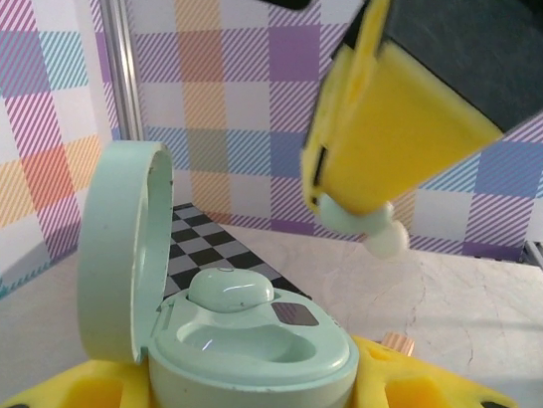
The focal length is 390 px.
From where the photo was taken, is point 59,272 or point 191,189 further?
point 191,189

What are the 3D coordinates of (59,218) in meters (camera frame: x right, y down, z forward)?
(-0.366, 0.025, 0.650)

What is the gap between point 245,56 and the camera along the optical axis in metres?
0.695

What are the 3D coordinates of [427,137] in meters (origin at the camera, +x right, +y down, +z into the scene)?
(0.036, -0.015, 0.092)

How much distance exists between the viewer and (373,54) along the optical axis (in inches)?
3.77

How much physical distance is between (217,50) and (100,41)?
22.2 cm

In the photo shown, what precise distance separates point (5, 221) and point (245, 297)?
0.605 m

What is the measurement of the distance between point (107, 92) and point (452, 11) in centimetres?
76.5

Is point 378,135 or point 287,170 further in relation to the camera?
point 287,170

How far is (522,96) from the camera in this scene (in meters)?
0.092

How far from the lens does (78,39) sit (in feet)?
2.174

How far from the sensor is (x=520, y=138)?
0.613m

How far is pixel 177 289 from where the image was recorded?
1.525 feet

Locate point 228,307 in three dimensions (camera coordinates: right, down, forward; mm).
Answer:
(-10, 23, 85)

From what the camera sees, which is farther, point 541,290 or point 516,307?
point 541,290

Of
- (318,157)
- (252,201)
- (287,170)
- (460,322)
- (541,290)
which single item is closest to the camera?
(318,157)

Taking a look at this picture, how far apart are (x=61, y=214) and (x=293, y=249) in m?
0.405

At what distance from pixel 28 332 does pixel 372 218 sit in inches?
19.56

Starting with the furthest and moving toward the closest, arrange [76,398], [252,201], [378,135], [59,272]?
[252,201], [59,272], [378,135], [76,398]

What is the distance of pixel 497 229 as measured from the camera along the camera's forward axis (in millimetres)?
669

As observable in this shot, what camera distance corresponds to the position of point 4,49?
535 millimetres

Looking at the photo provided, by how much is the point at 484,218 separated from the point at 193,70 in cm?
57.7

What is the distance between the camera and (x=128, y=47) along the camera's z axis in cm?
74.0
